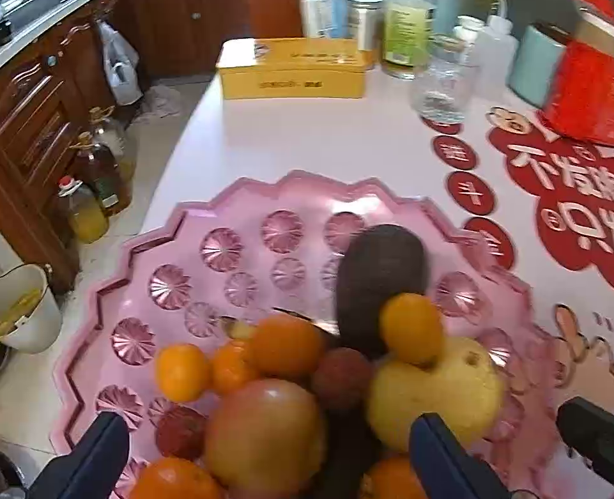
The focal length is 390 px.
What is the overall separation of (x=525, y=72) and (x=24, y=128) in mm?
1267

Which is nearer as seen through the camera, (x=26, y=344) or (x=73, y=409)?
(x=73, y=409)

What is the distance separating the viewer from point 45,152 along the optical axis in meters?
1.061

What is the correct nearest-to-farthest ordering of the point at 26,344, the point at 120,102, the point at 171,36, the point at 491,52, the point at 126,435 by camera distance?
the point at 126,435, the point at 491,52, the point at 26,344, the point at 120,102, the point at 171,36

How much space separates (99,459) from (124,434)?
18mm

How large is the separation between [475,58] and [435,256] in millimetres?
405

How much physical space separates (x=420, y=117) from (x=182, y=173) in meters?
0.288

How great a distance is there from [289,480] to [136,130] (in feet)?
6.093

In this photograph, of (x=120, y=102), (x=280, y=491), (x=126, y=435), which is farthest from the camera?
(x=120, y=102)

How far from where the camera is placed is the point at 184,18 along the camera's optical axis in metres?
1.688

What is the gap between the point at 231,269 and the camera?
0.258m

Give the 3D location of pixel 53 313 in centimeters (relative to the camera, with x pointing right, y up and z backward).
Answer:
(-76.4, -17.0, -100.0)

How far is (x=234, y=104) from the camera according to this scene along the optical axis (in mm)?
461

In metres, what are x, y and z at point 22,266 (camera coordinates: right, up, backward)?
(-0.857, -0.020, -0.968)

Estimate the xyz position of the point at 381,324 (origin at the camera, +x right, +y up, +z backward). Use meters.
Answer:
(0.039, -0.038, -0.199)

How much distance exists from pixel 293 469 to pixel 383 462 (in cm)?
4.3

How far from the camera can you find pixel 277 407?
165mm

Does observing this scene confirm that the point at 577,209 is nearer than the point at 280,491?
No

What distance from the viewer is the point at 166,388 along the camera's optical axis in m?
0.194

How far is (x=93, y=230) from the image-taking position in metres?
1.238

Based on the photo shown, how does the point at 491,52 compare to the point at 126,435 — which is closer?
the point at 126,435

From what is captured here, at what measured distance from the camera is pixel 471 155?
16.19 inches

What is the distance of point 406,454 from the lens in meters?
0.165
